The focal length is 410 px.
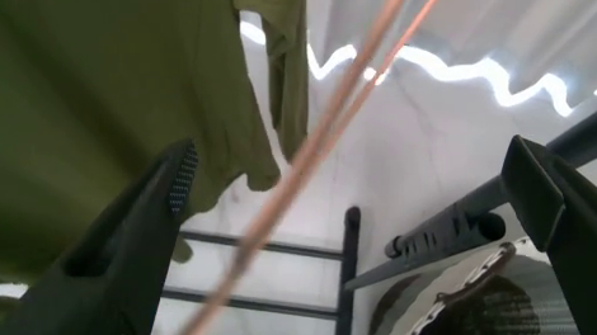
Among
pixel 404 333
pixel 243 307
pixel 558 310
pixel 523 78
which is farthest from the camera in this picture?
pixel 523 78

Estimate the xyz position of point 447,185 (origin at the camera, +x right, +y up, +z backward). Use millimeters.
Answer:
(423, -51, -1153)

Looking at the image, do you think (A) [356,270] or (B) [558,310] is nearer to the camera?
(B) [558,310]

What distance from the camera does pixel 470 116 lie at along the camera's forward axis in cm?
123.3

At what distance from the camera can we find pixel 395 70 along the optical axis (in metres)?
1.267

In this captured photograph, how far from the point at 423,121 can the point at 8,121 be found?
1.123 meters

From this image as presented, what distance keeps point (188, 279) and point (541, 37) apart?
1122mm

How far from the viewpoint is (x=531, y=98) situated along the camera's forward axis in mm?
1270

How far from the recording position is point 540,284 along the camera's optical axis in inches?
33.57

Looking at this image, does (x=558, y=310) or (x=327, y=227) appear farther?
(x=327, y=227)

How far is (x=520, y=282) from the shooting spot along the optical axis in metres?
0.890

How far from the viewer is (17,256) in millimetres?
311

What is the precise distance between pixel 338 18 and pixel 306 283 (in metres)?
0.693

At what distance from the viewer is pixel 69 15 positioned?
23.2 centimetres

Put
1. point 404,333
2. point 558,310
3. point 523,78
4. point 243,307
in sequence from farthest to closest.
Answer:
point 523,78 > point 243,307 > point 558,310 > point 404,333

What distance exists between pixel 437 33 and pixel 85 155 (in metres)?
1.078

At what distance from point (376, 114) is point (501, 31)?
41.0 cm

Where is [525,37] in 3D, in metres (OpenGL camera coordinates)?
(0.632, 0.363, -1.106)

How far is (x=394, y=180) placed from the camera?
114.5 centimetres

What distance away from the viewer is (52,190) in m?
0.298

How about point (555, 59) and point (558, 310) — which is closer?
point (558, 310)

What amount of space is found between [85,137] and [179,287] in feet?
2.667

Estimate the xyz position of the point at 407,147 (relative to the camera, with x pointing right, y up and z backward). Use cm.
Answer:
(31.5, 5.8, -118.3)
